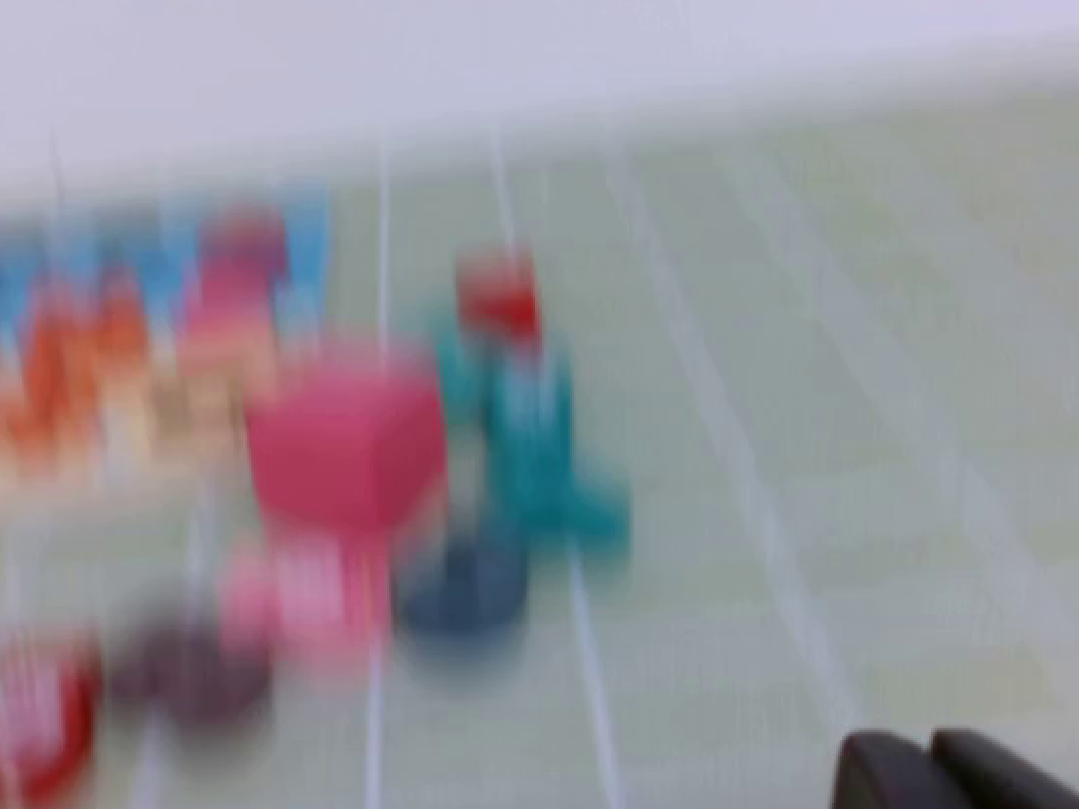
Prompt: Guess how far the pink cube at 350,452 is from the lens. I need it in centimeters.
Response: 29.6

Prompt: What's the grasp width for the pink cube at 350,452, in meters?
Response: 0.055

